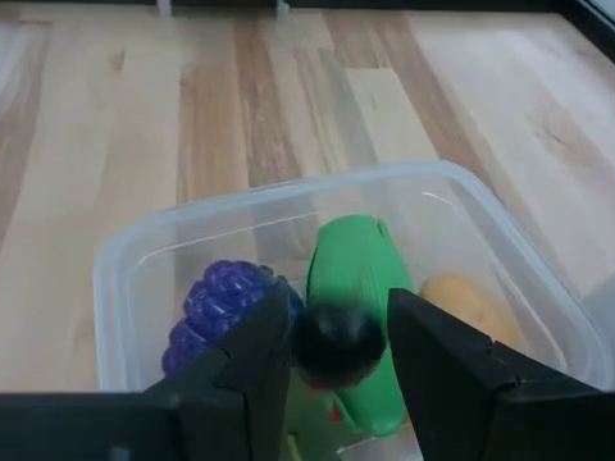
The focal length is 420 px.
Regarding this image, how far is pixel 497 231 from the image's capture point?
185 millimetres

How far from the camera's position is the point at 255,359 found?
6.8 cm

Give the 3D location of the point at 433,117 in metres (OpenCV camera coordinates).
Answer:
(0.096, -0.087, 0.320)

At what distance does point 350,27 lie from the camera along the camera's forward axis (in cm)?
39.3

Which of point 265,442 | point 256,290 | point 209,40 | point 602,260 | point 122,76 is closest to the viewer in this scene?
point 265,442

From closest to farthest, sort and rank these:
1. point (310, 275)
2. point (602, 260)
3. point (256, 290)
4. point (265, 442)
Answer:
point (265, 442) < point (256, 290) < point (310, 275) < point (602, 260)

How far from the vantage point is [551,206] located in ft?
0.898

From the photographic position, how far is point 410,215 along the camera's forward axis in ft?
0.697

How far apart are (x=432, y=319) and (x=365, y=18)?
0.395 meters

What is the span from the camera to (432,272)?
22.7 cm

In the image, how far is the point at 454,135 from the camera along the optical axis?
1.013 ft

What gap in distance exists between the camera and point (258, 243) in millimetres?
186

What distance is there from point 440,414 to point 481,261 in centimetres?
13.2

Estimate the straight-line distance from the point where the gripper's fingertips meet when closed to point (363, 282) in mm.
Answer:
58

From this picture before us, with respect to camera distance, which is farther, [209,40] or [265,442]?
[209,40]

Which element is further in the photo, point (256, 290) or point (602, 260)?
point (602, 260)

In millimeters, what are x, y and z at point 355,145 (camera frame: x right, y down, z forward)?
(33, -59, 290)

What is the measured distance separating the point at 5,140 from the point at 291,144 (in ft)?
0.597

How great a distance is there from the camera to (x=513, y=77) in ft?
1.212

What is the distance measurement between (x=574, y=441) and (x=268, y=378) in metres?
0.045

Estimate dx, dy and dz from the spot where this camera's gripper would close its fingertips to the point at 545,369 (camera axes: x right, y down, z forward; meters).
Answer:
(0.028, 0.003, -0.044)

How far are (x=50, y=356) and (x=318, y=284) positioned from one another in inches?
4.86

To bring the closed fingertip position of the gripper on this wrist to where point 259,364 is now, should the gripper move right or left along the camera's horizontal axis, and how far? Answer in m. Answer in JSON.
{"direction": "left", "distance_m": 0.016}

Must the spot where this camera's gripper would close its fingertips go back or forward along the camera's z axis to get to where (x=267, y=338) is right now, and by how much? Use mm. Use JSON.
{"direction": "back", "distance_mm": 33}

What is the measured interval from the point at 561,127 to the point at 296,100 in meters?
0.210

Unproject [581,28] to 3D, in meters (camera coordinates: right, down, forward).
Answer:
(0.287, -0.212, 0.439)

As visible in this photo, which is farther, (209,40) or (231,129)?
(209,40)
